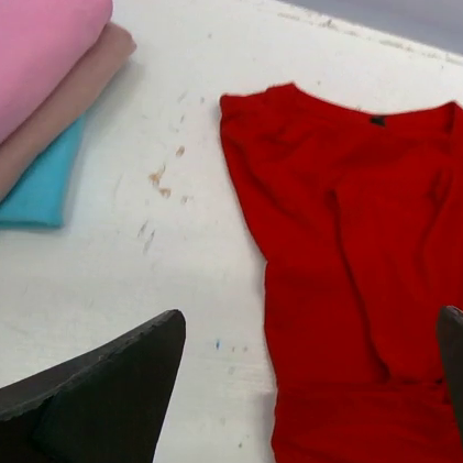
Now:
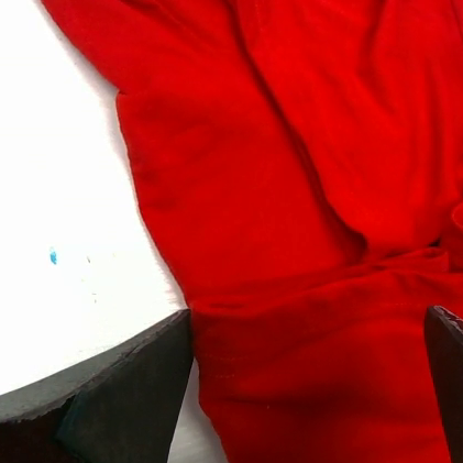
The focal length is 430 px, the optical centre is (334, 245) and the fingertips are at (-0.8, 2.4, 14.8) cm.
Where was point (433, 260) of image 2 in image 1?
[433, 392]
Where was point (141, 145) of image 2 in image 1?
[272, 292]
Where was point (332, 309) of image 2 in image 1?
[357, 407]
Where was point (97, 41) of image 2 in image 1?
[261, 232]
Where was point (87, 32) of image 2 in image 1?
[258, 229]
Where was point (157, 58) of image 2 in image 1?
[290, 245]
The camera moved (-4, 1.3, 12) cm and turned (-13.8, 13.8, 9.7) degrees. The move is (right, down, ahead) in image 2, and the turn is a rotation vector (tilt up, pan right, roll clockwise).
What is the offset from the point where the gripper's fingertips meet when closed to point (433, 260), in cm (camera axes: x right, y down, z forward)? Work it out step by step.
In image 1: (433, 392)
Lens distortion: small
Without the rotation = (433, 392) rotated by (13.8, -13.8, -9.7) degrees = (339, 272)
Shift in x = 339 - 433 = -94 px
Pixels from centre = 339 - 334 = 5 px
Depth = (focal length * move right - pixels from centre * move ahead) / shift = (430 * (-4) - 5 * 12) / (-94) = (-1720 - 60) / (-94) = -1780 / (-94) = 18.9 cm
Right of the camera = (x - centre x) * depth / focal length = (433 - 334) * 18.9 / 430 = 4.4 cm
Down from the camera = (y - centre y) * depth / focal length = (260 - 245) * 18.9 / 430 = 0.7 cm
Offset = (right, down, depth) - fingertips = (4.4, 0.7, 18.9) - (-0.8, 2.4, 14.8) = (5.2, -1.7, 4.1) cm
Between the fingers? no
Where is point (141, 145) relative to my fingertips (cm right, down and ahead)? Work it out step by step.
In image 1: (272, 292)
Lens distortion: small
Without the rotation = (272, 292) rotated by (13.8, -13.8, -9.7) degrees = (161, 207)
Shift in y = 207 - 145 = 62 px
Pixels from centre = 207 - 245 = -38 px
Depth = (focal length * move down - pixels from centre * move ahead) / shift = (430 * 1.3 - (-38) * 12) / 62 = (559 - (-456)) / 62 = 1015 / 62 = 16.4 cm
Right of the camera = (x - centre x) * depth / focal length = (141 - 334) * 16.4 / 430 = -7.4 cm
Down from the camera = (y - centre y) * depth / focal length = (145 - 245) * 16.4 / 430 = -3.8 cm
Offset = (right, down, depth) - fingertips = (-7.4, -3.8, 16.4) - (-0.8, 2.4, 14.8) = (-6.6, -6.2, 1.6) cm
Between the fingers? no
